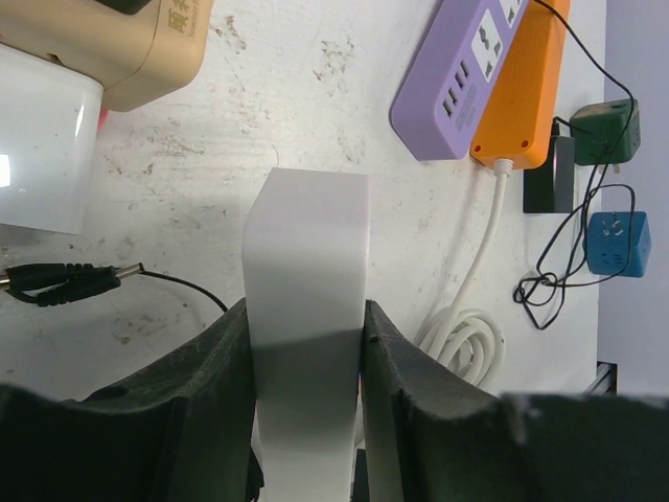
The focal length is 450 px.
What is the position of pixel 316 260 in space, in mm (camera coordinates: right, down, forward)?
(-4, 2, 100)

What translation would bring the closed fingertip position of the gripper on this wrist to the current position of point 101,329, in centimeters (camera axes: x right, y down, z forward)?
(-8.1, 1.1, 2.1)

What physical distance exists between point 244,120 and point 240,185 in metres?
0.03

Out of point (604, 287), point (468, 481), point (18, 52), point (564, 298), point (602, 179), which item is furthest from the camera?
point (604, 287)

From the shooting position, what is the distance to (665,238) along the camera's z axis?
0.64 m

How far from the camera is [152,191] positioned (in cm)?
18.1

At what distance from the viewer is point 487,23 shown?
29.5 centimetres

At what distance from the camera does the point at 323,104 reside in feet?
0.81

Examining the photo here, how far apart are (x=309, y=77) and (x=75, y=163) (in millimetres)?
150

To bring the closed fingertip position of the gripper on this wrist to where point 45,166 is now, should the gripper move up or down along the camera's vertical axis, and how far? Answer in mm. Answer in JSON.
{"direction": "up", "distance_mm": 40}

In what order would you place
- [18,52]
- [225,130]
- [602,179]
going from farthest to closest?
[602,179]
[225,130]
[18,52]

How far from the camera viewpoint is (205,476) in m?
0.08

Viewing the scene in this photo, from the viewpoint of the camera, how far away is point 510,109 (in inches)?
13.54

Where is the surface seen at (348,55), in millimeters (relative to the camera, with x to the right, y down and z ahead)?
(8, -111, 258)

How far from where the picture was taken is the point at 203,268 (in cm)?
19.9

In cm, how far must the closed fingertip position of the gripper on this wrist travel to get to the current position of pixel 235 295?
7.4

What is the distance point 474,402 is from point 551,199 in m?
0.40

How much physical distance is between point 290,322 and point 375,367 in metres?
0.03

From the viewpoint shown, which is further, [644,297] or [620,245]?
[644,297]

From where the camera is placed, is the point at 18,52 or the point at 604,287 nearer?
the point at 18,52

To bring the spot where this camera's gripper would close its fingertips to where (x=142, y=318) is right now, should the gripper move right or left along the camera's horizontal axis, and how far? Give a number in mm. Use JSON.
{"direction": "left", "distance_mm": 70}

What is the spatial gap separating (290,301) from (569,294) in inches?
20.95

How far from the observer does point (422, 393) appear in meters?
0.07

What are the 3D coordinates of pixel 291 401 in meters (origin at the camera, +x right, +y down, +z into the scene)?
(-0.013, 0.044, 0.133)

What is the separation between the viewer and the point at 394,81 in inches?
11.34

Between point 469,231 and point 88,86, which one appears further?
point 469,231

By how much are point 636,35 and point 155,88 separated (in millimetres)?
739
